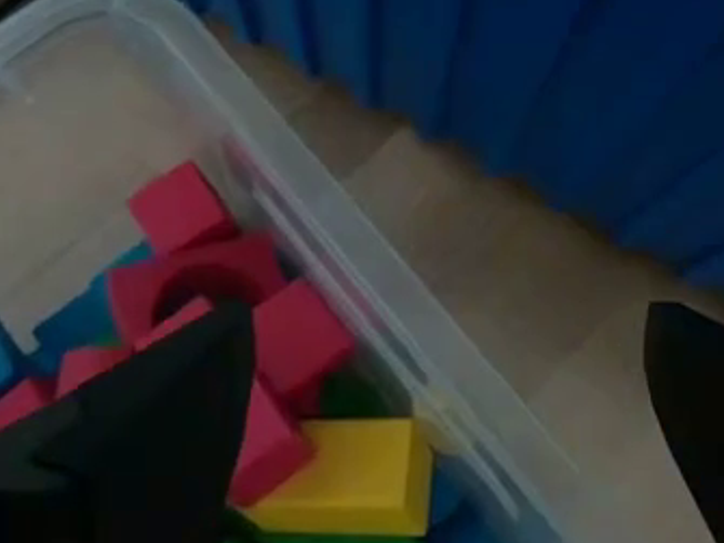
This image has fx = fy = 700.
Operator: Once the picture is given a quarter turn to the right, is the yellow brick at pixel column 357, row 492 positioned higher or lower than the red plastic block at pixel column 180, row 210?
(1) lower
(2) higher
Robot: (1) lower
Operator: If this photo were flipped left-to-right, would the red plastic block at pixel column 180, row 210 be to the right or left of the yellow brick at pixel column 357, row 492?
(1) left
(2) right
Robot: (2) right
